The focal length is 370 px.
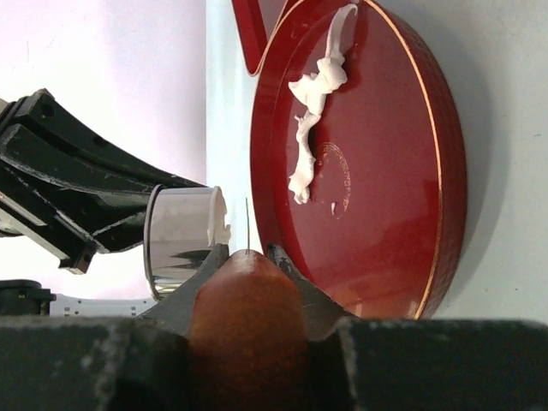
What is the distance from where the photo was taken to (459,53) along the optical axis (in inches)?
7.97

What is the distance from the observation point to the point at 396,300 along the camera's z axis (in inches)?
10.41

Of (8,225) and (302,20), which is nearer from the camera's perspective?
(8,225)

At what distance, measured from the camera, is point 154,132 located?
0.821 m

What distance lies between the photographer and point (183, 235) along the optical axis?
0.610 feet

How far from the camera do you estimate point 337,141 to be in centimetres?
31.5

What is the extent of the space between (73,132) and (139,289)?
2.857 feet

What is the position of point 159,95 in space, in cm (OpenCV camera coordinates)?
(-25.1, -24.0, 79.0)

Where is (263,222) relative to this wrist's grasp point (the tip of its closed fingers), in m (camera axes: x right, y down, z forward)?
(-0.004, 0.003, 0.307)

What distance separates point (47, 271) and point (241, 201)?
22.95 inches

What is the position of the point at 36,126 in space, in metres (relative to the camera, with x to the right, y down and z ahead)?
(-0.132, -0.044, 0.195)

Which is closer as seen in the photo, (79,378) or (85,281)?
(79,378)

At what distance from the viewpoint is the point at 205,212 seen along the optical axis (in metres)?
0.191

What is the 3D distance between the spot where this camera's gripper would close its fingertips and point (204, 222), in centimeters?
4.9

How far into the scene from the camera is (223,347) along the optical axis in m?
0.058

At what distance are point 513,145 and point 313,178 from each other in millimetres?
194

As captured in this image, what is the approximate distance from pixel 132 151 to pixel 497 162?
30.42 inches

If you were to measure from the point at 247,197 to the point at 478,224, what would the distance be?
39.9cm

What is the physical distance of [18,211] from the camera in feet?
0.644

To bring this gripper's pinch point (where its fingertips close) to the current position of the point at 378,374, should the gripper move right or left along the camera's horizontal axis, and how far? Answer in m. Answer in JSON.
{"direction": "right", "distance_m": 0.019}

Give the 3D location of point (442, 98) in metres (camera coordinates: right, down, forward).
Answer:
(0.089, -0.057, 0.200)

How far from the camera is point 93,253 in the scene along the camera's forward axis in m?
0.240

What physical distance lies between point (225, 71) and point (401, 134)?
44.6 cm

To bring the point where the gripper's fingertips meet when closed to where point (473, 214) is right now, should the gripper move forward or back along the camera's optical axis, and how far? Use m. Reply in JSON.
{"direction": "forward", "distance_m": 0.056}

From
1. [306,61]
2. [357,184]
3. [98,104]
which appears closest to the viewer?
[357,184]

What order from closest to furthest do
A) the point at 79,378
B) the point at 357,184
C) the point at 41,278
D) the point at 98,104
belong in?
the point at 79,378
the point at 357,184
the point at 98,104
the point at 41,278
